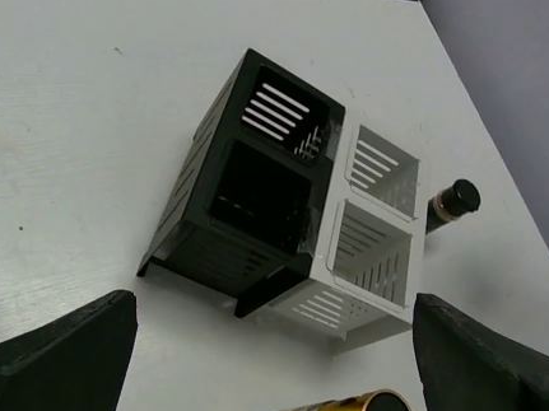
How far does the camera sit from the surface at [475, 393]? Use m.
0.092 metres, roughly.
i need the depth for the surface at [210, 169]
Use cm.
I'd estimate 38.0 centimetres.
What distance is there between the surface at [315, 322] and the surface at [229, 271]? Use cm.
Around 10.5 centimetres.
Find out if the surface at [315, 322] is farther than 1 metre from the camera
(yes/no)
No.
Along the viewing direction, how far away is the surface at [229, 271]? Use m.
It's about 0.425 metres away.
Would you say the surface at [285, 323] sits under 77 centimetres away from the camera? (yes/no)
Yes.
